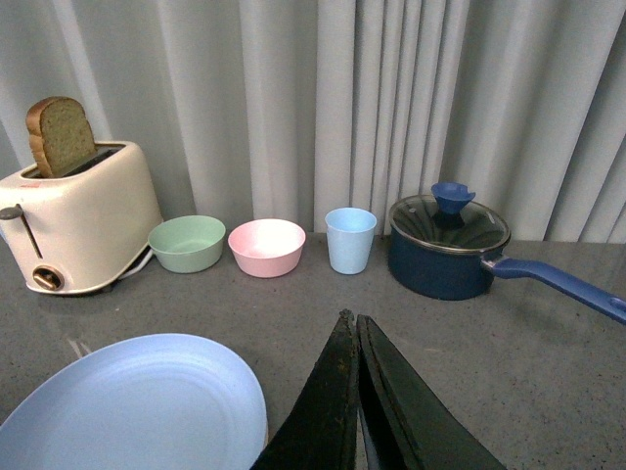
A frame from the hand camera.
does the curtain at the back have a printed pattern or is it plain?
it's plain, with just vertical folds running down it.

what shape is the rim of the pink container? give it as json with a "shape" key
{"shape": "round"}

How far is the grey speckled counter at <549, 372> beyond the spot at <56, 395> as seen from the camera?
Depth-wise, the grey speckled counter at <549, 372> exceeds the spot at <56, 395> by 6.5 cm.

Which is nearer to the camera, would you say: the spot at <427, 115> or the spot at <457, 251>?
Depth-wise, of the spot at <427, 115> and the spot at <457, 251>, the nearer is the spot at <457, 251>.

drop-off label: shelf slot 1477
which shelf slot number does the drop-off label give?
the label says shelf slot 1477.

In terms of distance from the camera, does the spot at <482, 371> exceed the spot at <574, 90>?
Nope

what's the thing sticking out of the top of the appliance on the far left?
a slice of bread

